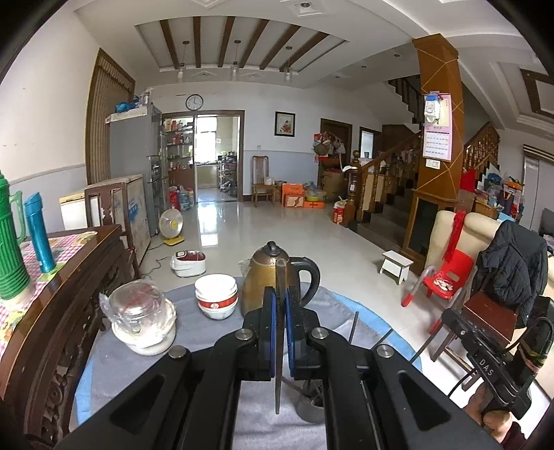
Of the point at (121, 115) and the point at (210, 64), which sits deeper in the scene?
The point at (210, 64) sits farther back.

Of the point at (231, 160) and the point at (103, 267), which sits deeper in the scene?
The point at (231, 160) sits farther back.

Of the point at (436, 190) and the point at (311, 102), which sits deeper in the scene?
The point at (311, 102) sits farther back.

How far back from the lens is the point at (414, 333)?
Looks like 3.7 ft.

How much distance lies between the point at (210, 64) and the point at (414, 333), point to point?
Approximately 14.9 ft.

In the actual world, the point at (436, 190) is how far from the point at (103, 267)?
Roughly 7.9 ft in a straight line.

